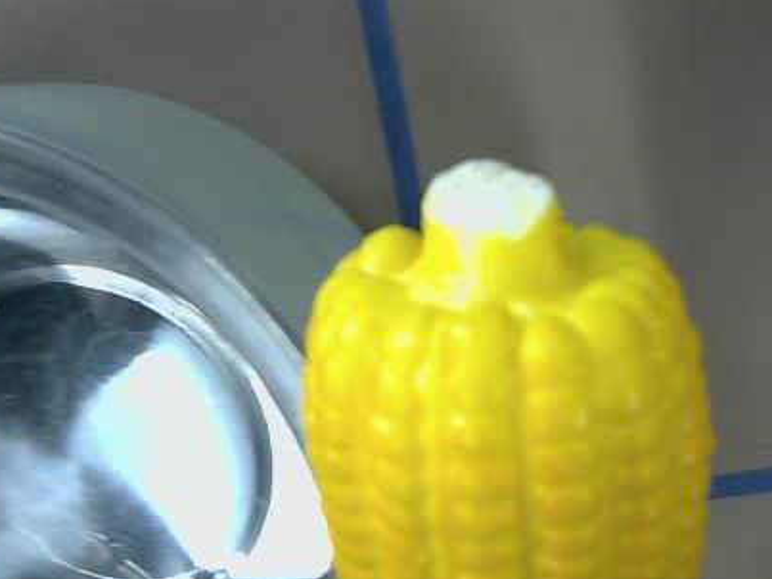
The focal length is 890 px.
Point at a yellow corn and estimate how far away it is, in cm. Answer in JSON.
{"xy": [508, 426], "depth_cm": 9.8}
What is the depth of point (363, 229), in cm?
32.8
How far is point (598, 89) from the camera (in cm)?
31.1
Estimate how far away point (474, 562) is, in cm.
10.4
